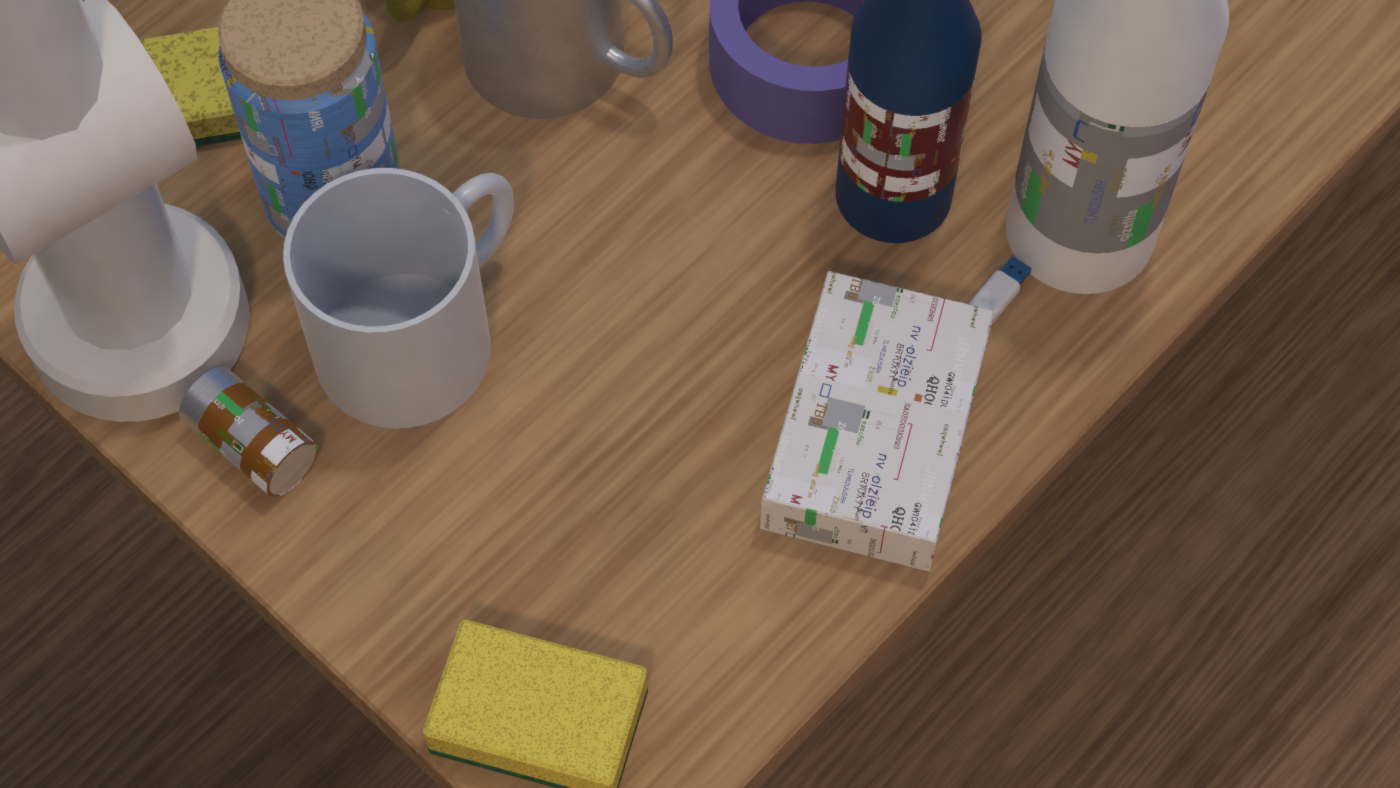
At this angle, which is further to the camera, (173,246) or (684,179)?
(684,179)

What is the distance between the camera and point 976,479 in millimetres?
1138

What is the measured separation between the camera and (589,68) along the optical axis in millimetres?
1208

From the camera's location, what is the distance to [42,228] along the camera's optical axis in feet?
3.261

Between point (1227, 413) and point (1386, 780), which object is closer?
point (1386, 780)

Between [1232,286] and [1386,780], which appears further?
[1386,780]

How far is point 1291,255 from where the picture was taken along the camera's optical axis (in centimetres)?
229.4

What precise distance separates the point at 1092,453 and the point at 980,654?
0.752ft

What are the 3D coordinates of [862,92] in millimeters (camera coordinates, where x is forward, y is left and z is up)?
(1101, -76, 140)

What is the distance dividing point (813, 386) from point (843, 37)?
0.757ft

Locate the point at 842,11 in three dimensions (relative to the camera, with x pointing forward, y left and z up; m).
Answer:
(1.264, -0.076, 0.204)

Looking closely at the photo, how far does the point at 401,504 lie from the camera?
113.2cm

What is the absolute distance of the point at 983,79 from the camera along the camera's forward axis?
1245 millimetres

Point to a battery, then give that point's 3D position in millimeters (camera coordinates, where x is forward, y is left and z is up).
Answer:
(248, 431), at (1113, 212, -18)

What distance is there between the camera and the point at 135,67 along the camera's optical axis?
3.244ft

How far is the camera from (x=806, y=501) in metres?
1.094

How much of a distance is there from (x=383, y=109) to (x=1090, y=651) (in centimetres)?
115.5

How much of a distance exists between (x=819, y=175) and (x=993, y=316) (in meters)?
0.121
